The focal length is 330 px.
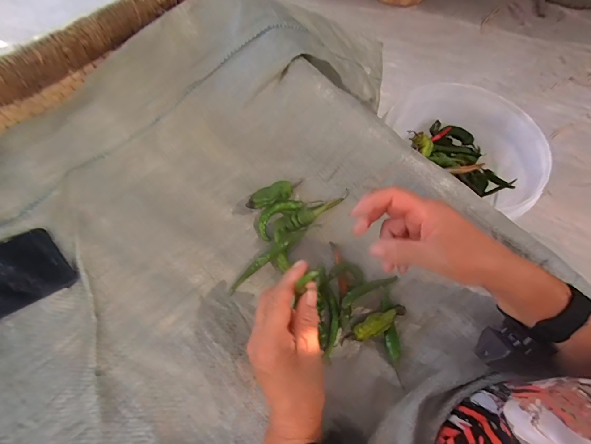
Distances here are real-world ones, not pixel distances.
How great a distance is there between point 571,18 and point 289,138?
216.1 centimetres

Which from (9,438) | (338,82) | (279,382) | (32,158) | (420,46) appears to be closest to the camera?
(279,382)

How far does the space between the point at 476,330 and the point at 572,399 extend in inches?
5.37

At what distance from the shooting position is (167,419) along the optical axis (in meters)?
0.333

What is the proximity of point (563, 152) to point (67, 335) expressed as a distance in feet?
4.884

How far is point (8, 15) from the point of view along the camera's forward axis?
1389 mm

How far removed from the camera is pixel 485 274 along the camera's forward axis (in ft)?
0.945

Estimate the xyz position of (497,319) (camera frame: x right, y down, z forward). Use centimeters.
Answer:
(22.9, 11.1, 37.3)

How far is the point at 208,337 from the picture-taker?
36.5 cm

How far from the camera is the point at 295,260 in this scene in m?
0.426

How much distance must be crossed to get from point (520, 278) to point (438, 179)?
0.158 meters

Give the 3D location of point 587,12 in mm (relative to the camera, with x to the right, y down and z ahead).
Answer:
(1531, -1099, 1733)

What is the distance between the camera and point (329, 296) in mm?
403

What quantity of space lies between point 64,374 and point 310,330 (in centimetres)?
25.9

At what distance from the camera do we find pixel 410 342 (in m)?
0.383

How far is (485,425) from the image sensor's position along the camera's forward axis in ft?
0.968

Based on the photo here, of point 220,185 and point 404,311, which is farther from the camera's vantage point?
point 220,185

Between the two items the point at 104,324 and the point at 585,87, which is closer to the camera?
the point at 104,324

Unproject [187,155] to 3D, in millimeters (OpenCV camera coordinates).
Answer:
(-148, -91, 455)

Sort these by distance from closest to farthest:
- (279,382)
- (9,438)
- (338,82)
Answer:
(279,382), (9,438), (338,82)

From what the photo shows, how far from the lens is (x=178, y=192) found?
1.428 ft

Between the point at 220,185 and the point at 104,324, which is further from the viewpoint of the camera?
the point at 220,185

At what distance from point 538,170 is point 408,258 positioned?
379 millimetres
